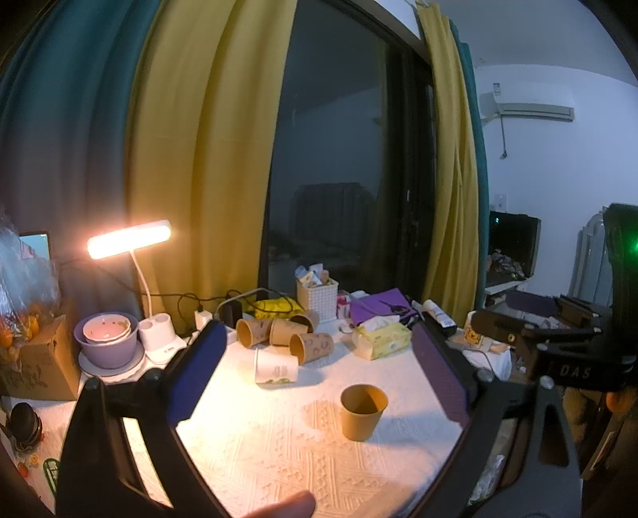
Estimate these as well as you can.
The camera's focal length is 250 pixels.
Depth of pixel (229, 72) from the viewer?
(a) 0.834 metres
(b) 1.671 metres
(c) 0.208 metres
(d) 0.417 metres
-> d
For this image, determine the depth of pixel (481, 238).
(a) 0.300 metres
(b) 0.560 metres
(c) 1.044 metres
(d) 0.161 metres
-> c
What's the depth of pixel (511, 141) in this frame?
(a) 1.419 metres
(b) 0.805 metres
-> a
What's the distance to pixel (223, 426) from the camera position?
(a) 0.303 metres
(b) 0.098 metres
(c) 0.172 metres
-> a
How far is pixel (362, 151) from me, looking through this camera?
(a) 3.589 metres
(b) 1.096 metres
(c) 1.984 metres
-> b
